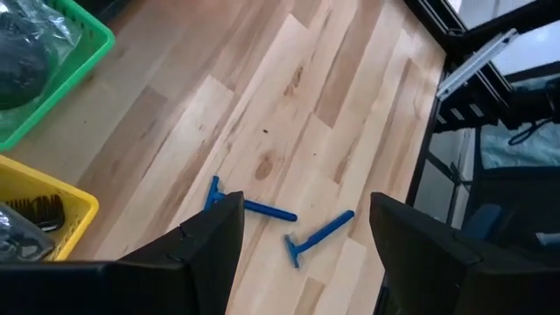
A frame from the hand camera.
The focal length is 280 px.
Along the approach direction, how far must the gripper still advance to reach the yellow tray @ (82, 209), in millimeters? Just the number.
86
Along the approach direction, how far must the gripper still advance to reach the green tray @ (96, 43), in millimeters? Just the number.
142
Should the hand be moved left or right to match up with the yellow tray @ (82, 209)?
left
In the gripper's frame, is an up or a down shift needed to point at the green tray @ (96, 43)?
up
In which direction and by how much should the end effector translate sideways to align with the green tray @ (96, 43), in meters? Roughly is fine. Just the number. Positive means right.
-0.16
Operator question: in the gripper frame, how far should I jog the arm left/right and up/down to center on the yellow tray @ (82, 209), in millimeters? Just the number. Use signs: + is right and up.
(-158, -50)
